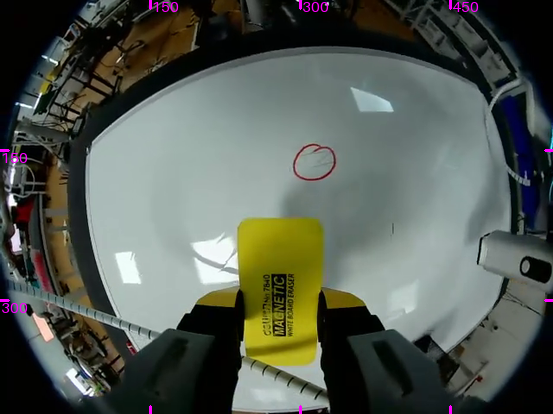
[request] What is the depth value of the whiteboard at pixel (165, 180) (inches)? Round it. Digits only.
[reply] 7
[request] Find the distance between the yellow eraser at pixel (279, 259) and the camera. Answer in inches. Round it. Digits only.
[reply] 4
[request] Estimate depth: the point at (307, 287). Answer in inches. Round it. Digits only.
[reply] 4
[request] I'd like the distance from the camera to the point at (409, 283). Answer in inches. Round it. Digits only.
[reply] 7
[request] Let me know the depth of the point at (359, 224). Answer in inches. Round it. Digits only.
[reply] 7
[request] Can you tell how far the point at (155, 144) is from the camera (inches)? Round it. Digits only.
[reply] 7
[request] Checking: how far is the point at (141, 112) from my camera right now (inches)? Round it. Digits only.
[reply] 7
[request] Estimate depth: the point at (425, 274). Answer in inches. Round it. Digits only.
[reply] 7
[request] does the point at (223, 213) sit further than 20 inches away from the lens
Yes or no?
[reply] no
